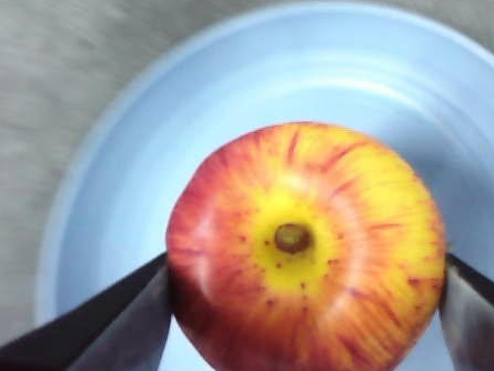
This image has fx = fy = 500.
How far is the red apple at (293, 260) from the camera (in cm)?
11.7
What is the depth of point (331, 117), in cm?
22.2
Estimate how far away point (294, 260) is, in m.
0.110
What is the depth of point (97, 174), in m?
0.227
